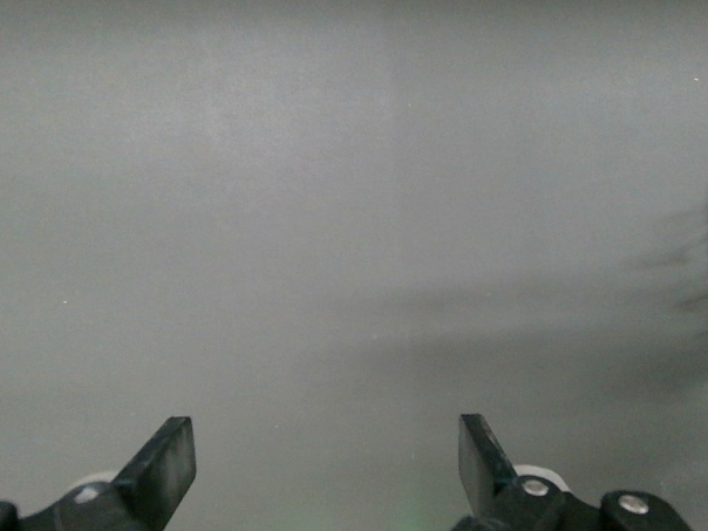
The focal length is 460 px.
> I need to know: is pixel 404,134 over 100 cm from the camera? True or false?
false
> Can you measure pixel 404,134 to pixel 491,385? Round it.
35 cm
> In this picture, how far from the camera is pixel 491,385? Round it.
61 cm
